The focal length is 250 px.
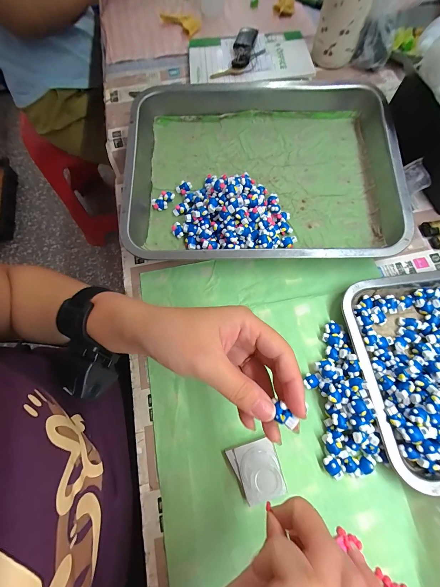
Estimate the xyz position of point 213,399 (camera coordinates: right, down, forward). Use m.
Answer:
(-0.007, 0.117, 0.279)

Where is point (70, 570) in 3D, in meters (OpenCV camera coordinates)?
(-0.094, 0.174, 0.158)

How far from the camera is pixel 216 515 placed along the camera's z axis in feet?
0.789

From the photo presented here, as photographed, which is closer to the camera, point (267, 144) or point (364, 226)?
point (364, 226)

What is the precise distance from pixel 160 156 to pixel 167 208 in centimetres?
8.9

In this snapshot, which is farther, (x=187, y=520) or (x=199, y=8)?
(x=199, y=8)

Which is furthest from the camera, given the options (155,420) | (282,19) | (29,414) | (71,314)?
(282,19)

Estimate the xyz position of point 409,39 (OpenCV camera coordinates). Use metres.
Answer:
(0.311, -0.418, 0.416)

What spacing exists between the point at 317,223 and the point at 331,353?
0.176 m

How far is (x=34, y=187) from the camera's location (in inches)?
66.02

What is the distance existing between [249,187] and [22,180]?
209.6 centimetres

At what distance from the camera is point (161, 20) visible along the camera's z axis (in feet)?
1.537

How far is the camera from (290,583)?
0.387 feet

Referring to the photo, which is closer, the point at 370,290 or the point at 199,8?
the point at 370,290

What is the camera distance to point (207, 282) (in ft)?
1.060

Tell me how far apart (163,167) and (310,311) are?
29.8 centimetres

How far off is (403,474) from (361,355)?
0.362 ft

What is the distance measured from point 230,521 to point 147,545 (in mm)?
80

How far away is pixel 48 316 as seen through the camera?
0.255m

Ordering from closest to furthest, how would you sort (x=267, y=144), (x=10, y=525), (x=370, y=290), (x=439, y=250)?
1. (x=10, y=525)
2. (x=370, y=290)
3. (x=439, y=250)
4. (x=267, y=144)

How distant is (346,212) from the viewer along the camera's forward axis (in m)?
0.350

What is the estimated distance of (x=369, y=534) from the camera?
23.5cm

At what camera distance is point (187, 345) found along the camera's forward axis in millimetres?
174
